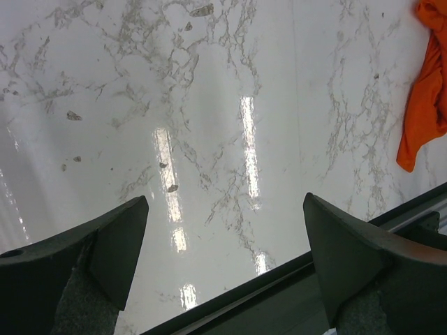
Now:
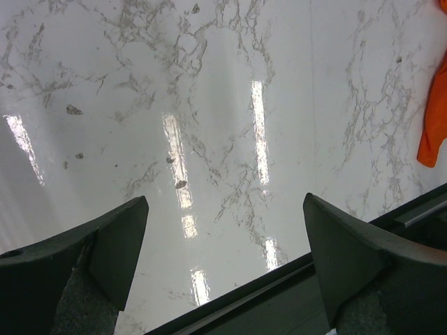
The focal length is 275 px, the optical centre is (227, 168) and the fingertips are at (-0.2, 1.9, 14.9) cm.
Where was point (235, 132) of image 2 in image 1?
[225, 139]
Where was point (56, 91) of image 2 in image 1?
[57, 98]
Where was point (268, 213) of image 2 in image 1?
[256, 218]
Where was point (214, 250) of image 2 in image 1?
[204, 253]
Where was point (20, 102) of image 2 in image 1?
[24, 108]
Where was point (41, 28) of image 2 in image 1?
[47, 40]
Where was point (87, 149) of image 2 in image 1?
[85, 153]
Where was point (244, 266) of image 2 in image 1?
[233, 270]
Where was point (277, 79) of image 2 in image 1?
[264, 92]
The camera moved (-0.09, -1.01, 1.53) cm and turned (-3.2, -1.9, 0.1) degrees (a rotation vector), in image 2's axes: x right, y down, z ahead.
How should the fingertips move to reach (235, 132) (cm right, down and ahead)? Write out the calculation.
Match in image 1: (225, 139)
Lens distortion: small
Corrected for the turn = (225, 139) rotated by (3.2, 1.9, -0.1) degrees = (234, 123)
Shift in y = 123 - 132 = -9 px, too small to triangulate
Depth ≈ 26.7 cm
Right of the camera = (x - centre x) × depth / focal length = (235 - 227) × 26.7 / 275 = 0.8 cm
Down from the camera = (y - centre y) × depth / focal length = (132 - 168) × 26.7 / 275 = -3.5 cm
Offset = (right, down, depth) - fingertips = (0.8, -3.5, 26.7) - (-0.2, 1.9, 14.9) = (1.0, -5.4, 11.8) cm
If I closed now, would that point be between the fingertips? no
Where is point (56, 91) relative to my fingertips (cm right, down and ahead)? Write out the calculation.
Match in image 1: (57, 98)
Lens distortion: small
Corrected for the turn = (57, 98) rotated by (3.2, 1.9, -0.1) degrees = (67, 83)
Shift in x = 67 - 56 = 11 px
Pixels from centre = 67 - 227 = -160 px
Depth = (focal length × move right - pixels from centre × move ahead) / shift = (275 × (-0.09) - (-160) × 1.53) / 11 = (-24.75 - (-244.8)) / 11 = 220.05 / 11 = 20.0 cm
Right of the camera ≈ -12.6 cm
Down from the camera ≈ -5.8 cm
Offset = (right, down, depth) - fingertips = (-12.6, -5.8, 20.0) - (-0.2, 1.9, 14.9) = (-12.4, -7.7, 5.1) cm
If I closed now, would that point be between the fingertips? no
